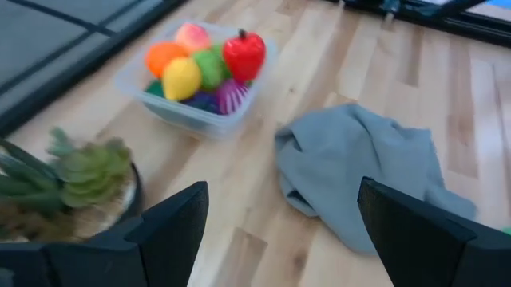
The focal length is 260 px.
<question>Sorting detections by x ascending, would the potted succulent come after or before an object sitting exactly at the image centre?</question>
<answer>Before.</answer>
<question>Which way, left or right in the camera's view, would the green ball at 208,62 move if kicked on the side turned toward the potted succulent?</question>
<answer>Right.</answer>
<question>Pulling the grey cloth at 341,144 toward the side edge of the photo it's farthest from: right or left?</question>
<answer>Left.</answer>
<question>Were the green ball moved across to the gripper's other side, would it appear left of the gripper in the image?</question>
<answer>No.</answer>
